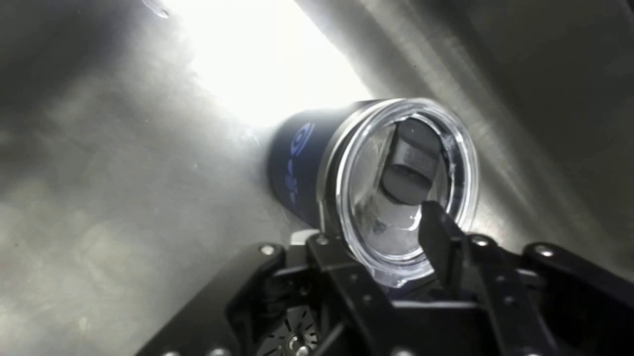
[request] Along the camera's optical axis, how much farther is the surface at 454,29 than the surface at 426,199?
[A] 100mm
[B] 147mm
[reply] A
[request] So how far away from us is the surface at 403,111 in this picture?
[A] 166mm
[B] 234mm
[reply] A
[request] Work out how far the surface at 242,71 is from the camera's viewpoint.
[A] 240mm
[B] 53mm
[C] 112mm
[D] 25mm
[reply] A
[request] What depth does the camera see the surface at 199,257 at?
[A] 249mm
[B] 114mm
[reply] A
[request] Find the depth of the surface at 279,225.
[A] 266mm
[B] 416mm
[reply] A
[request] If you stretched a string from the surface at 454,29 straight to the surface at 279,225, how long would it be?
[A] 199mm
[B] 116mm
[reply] A
